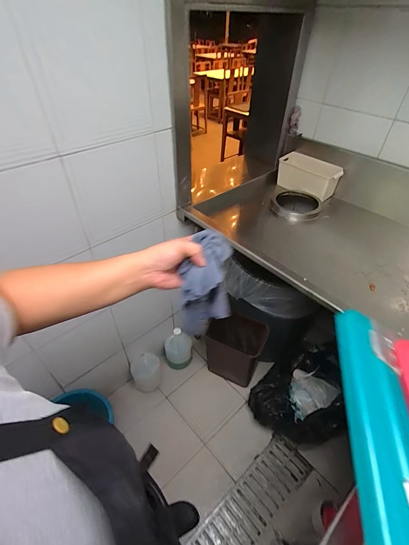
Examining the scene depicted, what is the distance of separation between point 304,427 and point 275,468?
0.866 ft

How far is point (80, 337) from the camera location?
3.625 ft

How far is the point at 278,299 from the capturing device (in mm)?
1204

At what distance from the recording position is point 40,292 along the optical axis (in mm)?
410

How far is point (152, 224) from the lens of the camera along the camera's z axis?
43.72 inches

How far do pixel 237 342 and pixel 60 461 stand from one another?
1352 millimetres

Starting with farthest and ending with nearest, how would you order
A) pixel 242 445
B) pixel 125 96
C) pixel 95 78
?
1. pixel 242 445
2. pixel 125 96
3. pixel 95 78

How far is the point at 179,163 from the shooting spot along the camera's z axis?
40.97 inches

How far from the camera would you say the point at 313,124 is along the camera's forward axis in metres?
1.351

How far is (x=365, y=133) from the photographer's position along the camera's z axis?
4.054ft

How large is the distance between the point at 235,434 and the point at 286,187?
1.257m

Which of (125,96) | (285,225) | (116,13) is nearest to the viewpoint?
(116,13)

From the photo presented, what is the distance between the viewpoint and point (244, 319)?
1479 mm

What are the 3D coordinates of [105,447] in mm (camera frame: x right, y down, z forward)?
(-105, 186, 292)

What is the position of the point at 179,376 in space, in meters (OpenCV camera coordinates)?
(-0.145, 0.617, 1.635)

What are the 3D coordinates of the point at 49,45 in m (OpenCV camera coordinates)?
(-0.435, -0.636, 0.805)

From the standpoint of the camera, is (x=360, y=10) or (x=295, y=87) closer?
(x=360, y=10)

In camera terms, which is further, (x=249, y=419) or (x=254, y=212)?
(x=249, y=419)

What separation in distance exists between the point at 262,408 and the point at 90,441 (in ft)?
4.106

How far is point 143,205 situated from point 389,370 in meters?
0.873

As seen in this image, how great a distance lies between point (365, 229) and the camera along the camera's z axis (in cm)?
116.9

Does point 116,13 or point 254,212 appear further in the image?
point 254,212

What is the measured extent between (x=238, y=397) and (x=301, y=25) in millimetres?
1688
